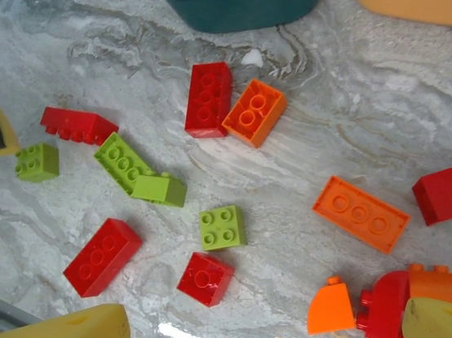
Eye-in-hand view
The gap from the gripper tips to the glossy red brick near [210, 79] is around 0.236 m.
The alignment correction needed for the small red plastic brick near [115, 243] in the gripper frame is 0.125 m to the left and 0.079 m down.
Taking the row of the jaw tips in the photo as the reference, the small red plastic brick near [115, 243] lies above it.
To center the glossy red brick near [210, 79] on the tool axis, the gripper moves 0.045 m to the left and 0.046 m up.
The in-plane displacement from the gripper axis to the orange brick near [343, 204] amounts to 0.061 m to the right and 0.037 m down.
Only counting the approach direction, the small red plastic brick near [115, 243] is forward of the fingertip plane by 0.156 m.
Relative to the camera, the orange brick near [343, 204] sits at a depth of 0.241 m.
